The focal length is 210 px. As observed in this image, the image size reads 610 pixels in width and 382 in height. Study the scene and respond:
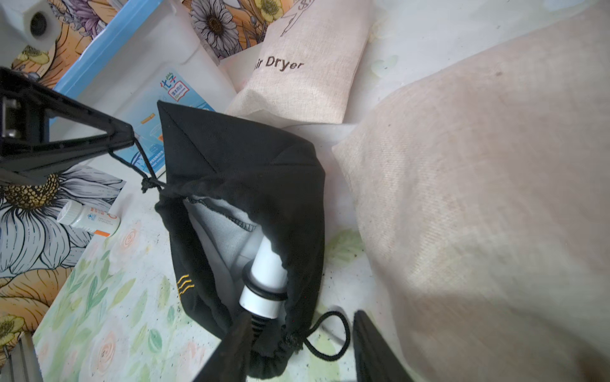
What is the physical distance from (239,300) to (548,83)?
220mm

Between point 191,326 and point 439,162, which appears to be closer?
point 439,162

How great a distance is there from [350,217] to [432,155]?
0.355 ft

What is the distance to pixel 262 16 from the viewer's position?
465 mm

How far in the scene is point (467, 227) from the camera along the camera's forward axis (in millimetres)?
79

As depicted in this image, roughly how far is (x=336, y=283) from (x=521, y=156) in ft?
0.458

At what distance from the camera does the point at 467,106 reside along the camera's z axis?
0.379 ft

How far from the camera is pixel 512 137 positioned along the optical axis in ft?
0.331

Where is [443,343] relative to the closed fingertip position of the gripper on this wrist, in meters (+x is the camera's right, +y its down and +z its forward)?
(0.057, 0.003, -0.010)

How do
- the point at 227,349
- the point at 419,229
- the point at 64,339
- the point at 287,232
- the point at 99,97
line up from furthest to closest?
the point at 64,339 → the point at 99,97 → the point at 287,232 → the point at 419,229 → the point at 227,349

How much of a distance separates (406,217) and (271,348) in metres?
0.127

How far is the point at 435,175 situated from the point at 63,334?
22.85 inches

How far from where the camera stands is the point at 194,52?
328 mm

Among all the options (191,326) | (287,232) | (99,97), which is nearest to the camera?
(287,232)

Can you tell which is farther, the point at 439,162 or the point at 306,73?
the point at 306,73

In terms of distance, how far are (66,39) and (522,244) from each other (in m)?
0.772

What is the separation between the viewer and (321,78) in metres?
0.238

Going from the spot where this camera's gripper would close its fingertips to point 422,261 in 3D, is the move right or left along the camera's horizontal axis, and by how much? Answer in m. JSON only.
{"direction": "right", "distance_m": 0.051}

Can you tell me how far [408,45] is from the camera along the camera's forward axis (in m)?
0.262

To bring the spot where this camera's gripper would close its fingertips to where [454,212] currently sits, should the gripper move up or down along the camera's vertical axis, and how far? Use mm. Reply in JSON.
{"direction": "up", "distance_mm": 46}

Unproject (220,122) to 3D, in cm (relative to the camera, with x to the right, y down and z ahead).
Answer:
(-7.1, -6.5, 19.3)

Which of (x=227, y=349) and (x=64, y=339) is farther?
(x=64, y=339)

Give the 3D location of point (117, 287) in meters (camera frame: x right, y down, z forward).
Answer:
(-0.292, 0.131, 0.343)

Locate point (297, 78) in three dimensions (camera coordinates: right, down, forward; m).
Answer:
(-0.002, -0.129, 0.244)

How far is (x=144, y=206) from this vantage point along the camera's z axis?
41.4 centimetres

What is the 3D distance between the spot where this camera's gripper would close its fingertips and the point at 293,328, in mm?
65

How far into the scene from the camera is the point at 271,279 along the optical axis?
15.3 cm
